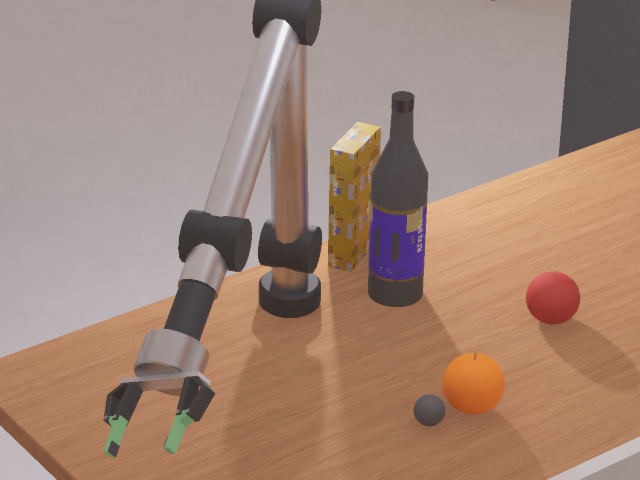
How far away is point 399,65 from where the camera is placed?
5.207 m

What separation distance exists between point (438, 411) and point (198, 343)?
36.3 cm

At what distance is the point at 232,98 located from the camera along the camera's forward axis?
198.08 inches

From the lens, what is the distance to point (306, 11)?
8.408 ft

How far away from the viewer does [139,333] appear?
276.5 centimetres

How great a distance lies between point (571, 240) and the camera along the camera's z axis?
2997 millimetres

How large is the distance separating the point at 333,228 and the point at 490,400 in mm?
421

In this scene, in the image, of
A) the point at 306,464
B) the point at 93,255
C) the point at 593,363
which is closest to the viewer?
the point at 306,464

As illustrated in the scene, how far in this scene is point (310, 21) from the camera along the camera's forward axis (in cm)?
257.9

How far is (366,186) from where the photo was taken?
2889 millimetres

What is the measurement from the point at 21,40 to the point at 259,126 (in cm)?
290.1

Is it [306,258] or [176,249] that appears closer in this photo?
[306,258]

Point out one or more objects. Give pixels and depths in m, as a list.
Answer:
- ball [429, 410]: 2.566 m

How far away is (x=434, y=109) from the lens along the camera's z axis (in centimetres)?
499.7

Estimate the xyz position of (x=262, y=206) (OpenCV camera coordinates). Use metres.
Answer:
(-0.126, -0.074, 4.570)

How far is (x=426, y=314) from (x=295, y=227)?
0.223 meters

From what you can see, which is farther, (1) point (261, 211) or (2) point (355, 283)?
(1) point (261, 211)

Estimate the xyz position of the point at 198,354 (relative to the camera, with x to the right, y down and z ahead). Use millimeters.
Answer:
(-138, 130, 2362)
